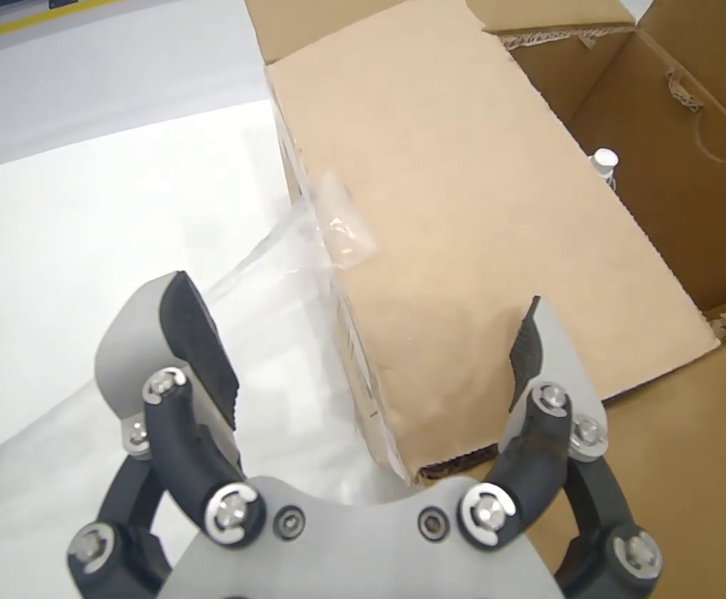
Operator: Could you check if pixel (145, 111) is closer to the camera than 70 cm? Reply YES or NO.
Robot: NO
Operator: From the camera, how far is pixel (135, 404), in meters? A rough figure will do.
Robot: Its depth is about 0.08 m.
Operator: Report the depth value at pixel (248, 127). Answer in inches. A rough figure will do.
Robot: Maybe 15 in.
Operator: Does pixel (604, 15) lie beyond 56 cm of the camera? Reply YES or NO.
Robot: NO
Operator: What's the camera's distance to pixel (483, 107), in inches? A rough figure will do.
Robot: About 7 in from the camera.
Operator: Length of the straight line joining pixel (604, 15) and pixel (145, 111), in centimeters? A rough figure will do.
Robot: Close to 149 cm.
